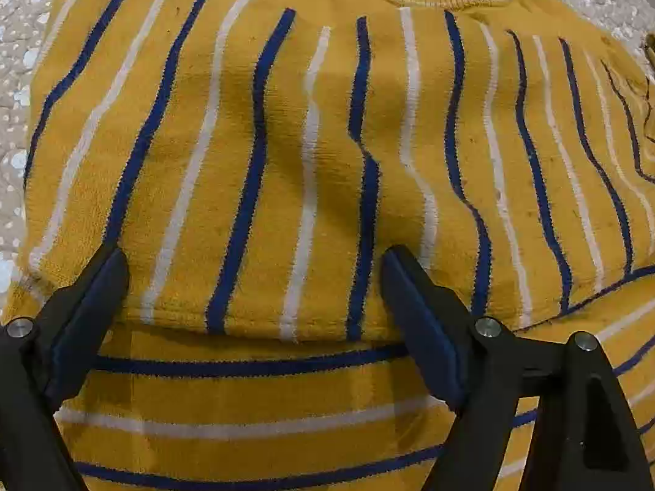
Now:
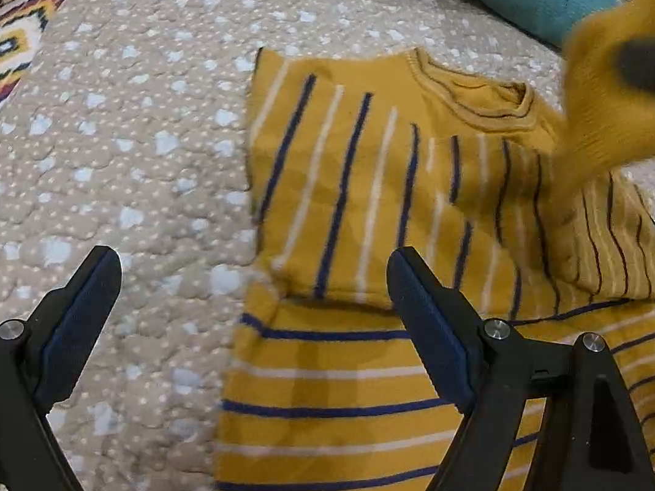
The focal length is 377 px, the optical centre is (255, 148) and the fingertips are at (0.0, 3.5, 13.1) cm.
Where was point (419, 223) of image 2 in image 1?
[287, 171]
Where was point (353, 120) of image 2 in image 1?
[181, 19]
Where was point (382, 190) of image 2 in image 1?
[216, 119]
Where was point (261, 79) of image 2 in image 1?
out of view
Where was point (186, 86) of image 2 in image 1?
[4, 31]
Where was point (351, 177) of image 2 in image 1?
[168, 107]
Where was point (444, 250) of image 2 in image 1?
[338, 218]
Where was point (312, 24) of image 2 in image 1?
out of view
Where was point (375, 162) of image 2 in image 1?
[209, 75]
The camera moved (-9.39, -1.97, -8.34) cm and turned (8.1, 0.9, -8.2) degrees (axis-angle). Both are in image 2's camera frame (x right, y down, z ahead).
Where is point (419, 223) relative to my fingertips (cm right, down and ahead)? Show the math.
Same point in image 1: (287, 171)
Lens distortion: too large to triangulate
Depth by eye ≈ 20.0 cm
Right of the camera ≈ 9.5 cm
Down from the camera ≈ 4.3 cm
Offset = (right, down, depth) - fingertips = (9.5, 4.3, 20.0) - (0.0, 3.5, 13.1) = (9.5, 0.8, 6.9) cm
Between the fingers? no
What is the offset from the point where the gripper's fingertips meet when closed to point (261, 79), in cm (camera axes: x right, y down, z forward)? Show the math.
Same point in image 1: out of view, so can't triangulate
Depth by eye ≈ 25.3 cm
Right of the camera = (x - centre x) · depth / focal length = (261 - 255) · 25.3 / 377 = 0.4 cm
Down from the camera = (y - centre y) · depth / focal length = (79 - 148) · 25.3 / 377 = -4.6 cm
Offset = (right, down, depth) - fingertips = (0.4, -4.6, 25.3) - (0.0, 3.5, 13.1) = (0.4, -8.1, 12.2) cm
Between the fingers? no
